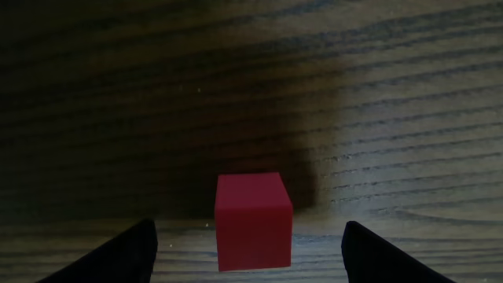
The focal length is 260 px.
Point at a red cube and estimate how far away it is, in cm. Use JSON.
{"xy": [254, 211], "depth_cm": 8.2}
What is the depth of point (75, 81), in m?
0.098
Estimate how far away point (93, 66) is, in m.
0.097
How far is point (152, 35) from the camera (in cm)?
9.6
